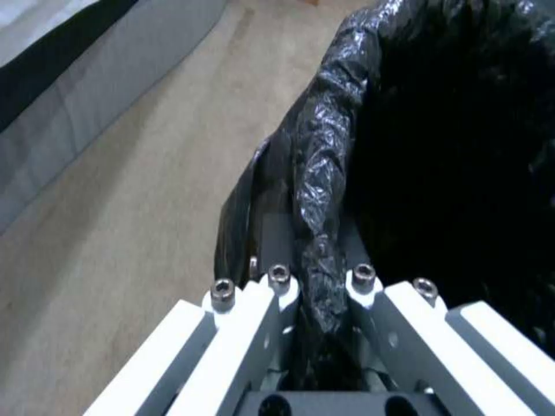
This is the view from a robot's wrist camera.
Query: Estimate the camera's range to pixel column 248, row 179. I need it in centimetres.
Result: Pixel column 248, row 179 sits about 15.1 cm away.
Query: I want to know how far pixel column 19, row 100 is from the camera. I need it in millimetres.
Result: The camera is 446 mm from pixel column 19, row 100.
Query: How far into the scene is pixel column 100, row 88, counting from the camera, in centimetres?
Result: Estimated at 66.1 cm.
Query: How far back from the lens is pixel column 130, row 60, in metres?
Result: Pixel column 130, row 60 sits about 0.725 m away.
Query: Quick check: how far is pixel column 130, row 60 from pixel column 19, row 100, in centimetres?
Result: I'd say 32.2 cm.
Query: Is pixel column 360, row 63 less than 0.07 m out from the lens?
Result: nope
